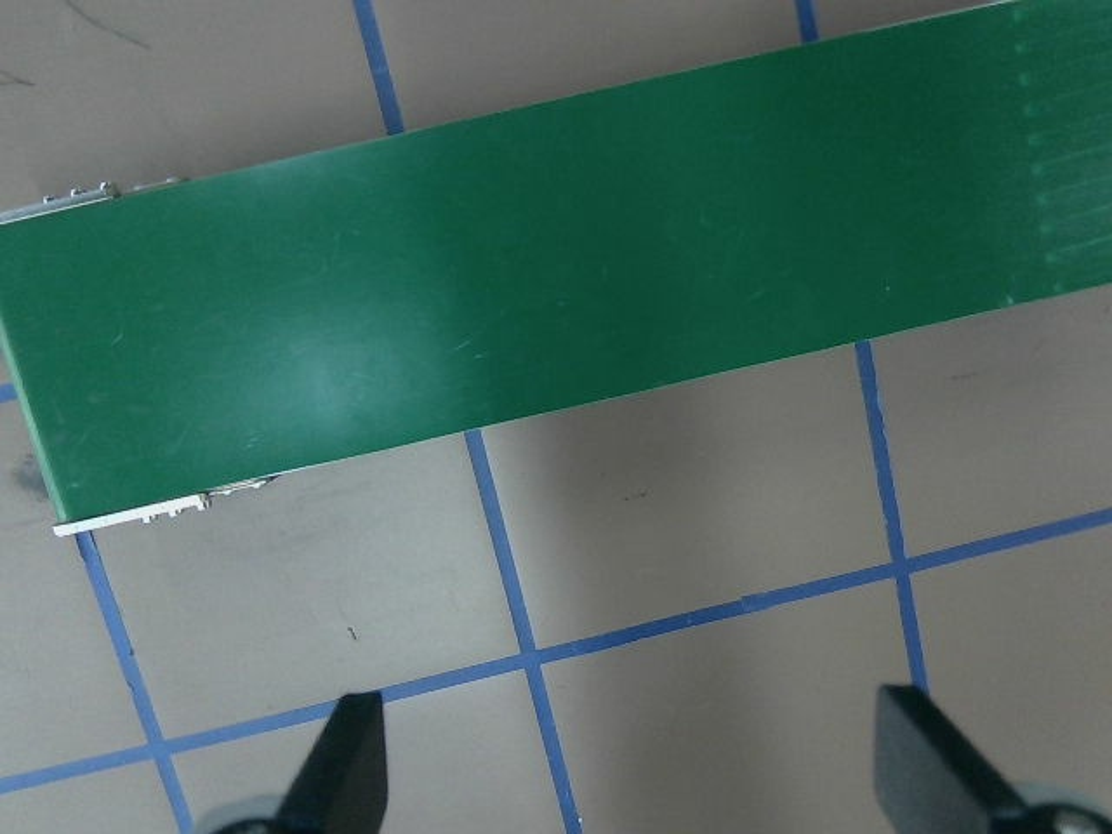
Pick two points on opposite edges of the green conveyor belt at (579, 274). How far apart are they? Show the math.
Physical size ≈ 14.7 cm
Endpoints: (541, 106), (608, 397)
Size in pixels = sqrt((608 - 541)^2 + (397 - 106)^2) = 299 px
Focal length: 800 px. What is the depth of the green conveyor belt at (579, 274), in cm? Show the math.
Depth = focal length * physical size / size in pixels = 800 * 14.7 / 299 = 39.3 cm
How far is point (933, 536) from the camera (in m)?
0.503
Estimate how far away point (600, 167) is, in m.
0.398
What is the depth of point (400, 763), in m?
0.509
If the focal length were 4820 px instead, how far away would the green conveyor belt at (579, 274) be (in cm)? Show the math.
Depth = focal length * physical size / size in pixels = 4820 * 14.7 / 299 = 237.0 cm
